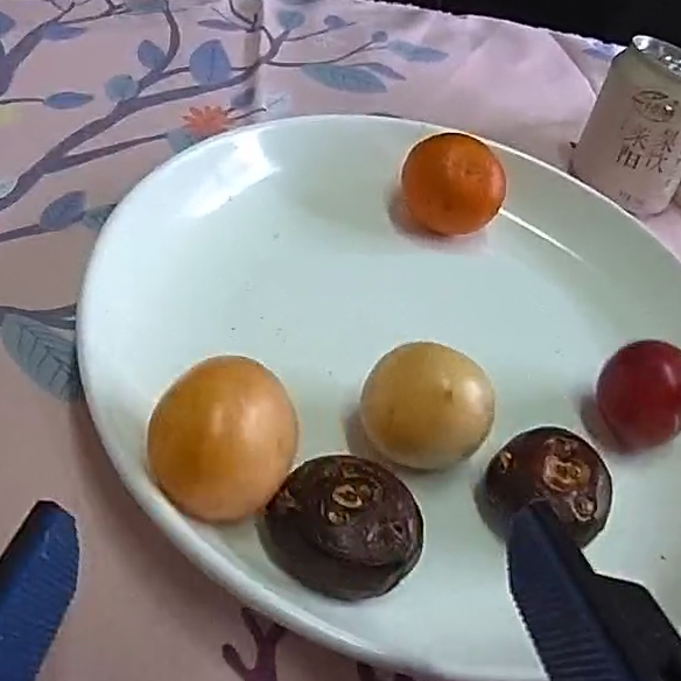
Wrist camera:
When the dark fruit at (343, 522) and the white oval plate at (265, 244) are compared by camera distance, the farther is the white oval plate.
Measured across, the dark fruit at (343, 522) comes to 0.04 metres.
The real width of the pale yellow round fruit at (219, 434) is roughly 0.04 metres.
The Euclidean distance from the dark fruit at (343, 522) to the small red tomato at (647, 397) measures 0.13 metres.
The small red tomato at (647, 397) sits 0.23 metres from the camera.
